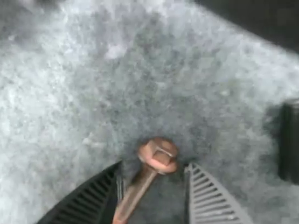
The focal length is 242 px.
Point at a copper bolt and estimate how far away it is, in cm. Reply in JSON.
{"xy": [139, 189], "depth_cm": 13.0}
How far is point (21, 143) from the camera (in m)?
0.15
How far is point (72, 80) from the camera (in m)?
0.13
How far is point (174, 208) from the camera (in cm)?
13.8
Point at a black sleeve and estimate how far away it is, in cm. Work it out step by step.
Pixel: (296, 140)
Opposite edges: (294, 99), (294, 183)
Apparent size = 183 − 99 = 84 px
True size ≈ 4.0 cm
Distance from the camera = focal length × true size ÷ apparent size = 242 × 4.0 ÷ 84 = 11.5 cm
